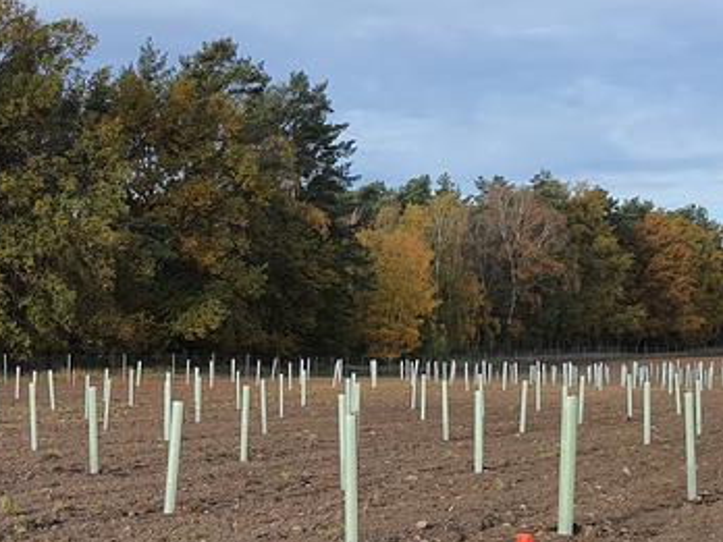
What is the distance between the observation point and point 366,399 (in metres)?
31.9

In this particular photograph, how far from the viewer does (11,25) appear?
46.4 meters

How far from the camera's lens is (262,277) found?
5300cm

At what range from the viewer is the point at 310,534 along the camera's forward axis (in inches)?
413

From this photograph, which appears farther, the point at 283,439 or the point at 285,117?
the point at 285,117

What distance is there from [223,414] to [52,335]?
68.2 feet

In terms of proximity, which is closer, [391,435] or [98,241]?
[391,435]

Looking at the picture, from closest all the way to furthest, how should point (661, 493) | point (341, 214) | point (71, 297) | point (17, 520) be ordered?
point (17, 520) → point (661, 493) → point (71, 297) → point (341, 214)

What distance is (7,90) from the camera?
4545 cm

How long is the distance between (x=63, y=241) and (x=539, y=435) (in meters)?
26.1

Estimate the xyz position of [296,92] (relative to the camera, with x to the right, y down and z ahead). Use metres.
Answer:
(-3.55, -9.69, 70.74)

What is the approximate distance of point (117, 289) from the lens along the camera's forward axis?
4982cm

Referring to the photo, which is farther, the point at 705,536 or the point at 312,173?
the point at 312,173

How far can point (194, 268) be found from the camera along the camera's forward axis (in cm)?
5287

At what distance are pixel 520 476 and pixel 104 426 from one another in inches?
332

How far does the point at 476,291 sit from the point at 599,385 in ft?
114

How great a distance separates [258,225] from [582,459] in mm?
39535

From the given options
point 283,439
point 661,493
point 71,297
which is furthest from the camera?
point 71,297

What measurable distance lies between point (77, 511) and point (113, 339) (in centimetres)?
3742

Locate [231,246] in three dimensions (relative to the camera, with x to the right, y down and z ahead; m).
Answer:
(-5.18, -0.99, 52.10)

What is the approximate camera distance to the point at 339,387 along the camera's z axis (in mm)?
32791

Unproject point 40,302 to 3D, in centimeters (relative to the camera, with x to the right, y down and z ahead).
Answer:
(-1083, 106, 4386)

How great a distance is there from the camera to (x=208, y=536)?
34.0 feet
